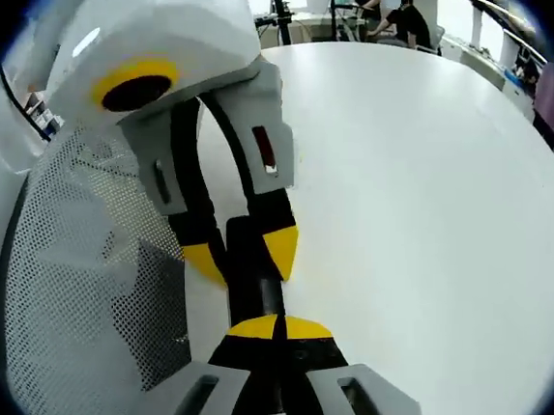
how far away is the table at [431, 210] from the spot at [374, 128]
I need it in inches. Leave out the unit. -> 5.0
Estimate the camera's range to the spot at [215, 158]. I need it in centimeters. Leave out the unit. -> 23.8
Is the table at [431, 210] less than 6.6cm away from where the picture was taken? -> no
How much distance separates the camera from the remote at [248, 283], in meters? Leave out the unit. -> 0.129
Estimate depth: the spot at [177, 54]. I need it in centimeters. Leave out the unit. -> 3.5
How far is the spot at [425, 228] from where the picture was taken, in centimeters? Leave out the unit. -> 14.8
